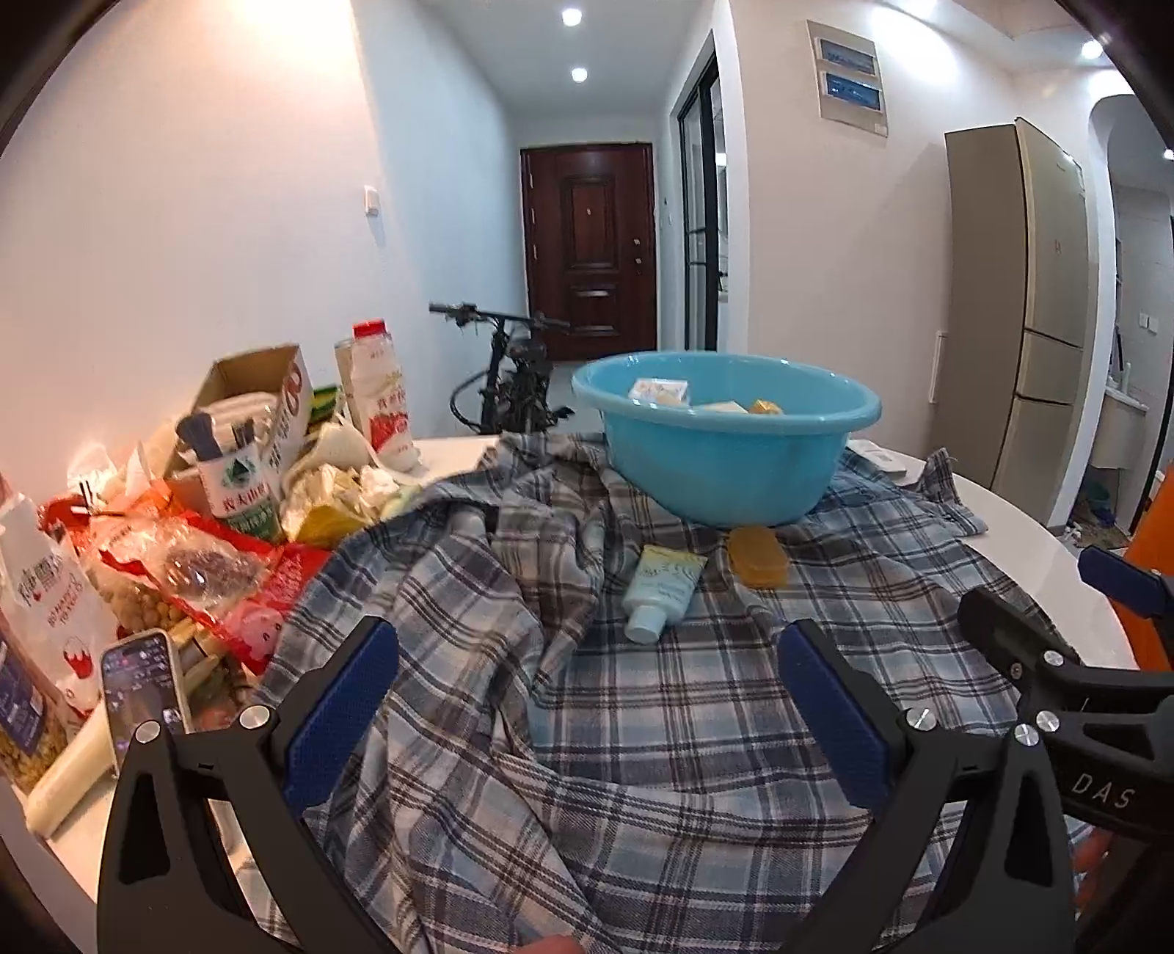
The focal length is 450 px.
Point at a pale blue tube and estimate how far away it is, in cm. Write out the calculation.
Pixel: (660, 591)
Endpoints: (628, 586), (688, 607)
Size in the image = sqrt((688 - 628)**2 + (607 - 586)**2) = 64 px
True size ~ 4.4 cm
Distance = focal length * true size / size in the image = 450 * 4.4 / 64 = 30.9 cm
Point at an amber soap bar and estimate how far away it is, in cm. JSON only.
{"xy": [759, 557], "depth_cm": 32.8}
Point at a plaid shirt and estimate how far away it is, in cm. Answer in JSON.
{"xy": [587, 734], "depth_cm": 22.0}
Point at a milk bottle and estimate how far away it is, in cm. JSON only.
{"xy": [378, 396], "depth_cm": 47.8}
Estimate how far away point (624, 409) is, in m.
0.327
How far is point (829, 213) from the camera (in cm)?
124.6
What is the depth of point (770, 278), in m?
1.397
